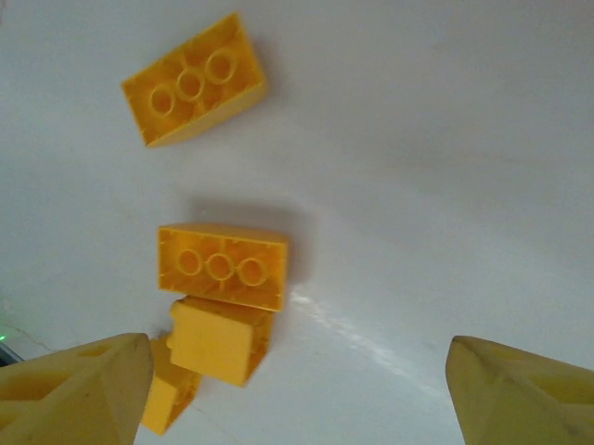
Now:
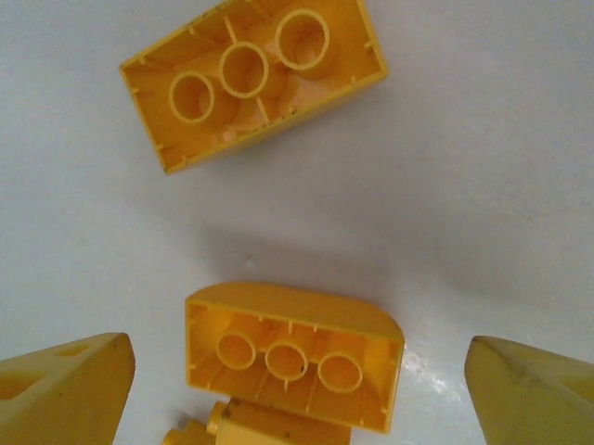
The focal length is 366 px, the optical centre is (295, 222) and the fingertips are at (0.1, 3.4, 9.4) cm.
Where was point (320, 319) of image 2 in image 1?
[239, 235]
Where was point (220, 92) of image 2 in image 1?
[177, 97]
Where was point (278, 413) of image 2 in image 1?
[214, 301]
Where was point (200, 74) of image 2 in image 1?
[166, 87]
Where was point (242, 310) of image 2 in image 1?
[191, 232]
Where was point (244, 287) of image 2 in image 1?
[198, 225]
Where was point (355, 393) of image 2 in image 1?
[261, 286]
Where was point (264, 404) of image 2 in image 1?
[206, 297]
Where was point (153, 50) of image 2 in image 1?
[140, 74]
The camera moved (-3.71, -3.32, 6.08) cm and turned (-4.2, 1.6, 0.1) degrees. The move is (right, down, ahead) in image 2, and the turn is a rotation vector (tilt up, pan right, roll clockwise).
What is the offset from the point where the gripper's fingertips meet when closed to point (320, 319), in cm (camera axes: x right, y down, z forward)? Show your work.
Same point in image 1: (239, 235)
Lens distortion: small
With the camera's turn undone = (239, 235) rotated by (4.2, -1.6, -0.1) degrees = (228, 208)
Parallax in y = 208 - 319 = -111 px
Pixels from centre = 208 - 222 = -14 px
Depth = (focal length · move down - pixels from centre · move ahead) / parallax = (366 · (-3.32) - (-14) · 6.08) / (-111) = (-1215.12 - (-85.12)) / (-111) = -1130 / (-111) = 10.2 cm
Right of the camera = (x - centre x) · depth / focal length = (320 - 295) · 10.2 / 366 = 0.7 cm
Down from the camera = (y - centre y) · depth / focal length = (319 - 222) · 10.2 / 366 = 2.7 cm
From the fingertips = (right, down, depth) - fingertips = (0.7, 2.7, 10.2) - (0.1, 3.4, 9.4) = (0.6, -0.7, 0.8) cm
Between the fingers? maybe
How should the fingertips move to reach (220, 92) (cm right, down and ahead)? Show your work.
Same point in image 1: (177, 97)
Lens distortion: small
With the camera's turn undone = (177, 97) rotated by (4.2, -1.6, -0.1) degrees = (162, 65)
Parallax in x = 162 - 220 = -58 px
Pixels from centre = 162 - 295 = -133 px
Depth = (focal length · move right - pixels from centre · move ahead) / parallax = (366 · (-3.71) - (-133) · 6.08) / (-58) = (-1357.86 - (-808.64)) / (-58) = -549.22 / (-58) = 9.5 cm
Right of the camera = (x - centre x) · depth / focal length = (220 - 295) · 9.5 / 366 = -1.9 cm
Down from the camera = (y - centre y) · depth / focal length = (92 - 222) · 9.5 / 366 = -3.4 cm
From the fingertips = (right, down, depth) - fingertips = (-1.9, -3.4, 9.5) - (0.1, 3.4, 9.4) = (-2.0, -6.8, 0.1) cm
Between the fingers? no
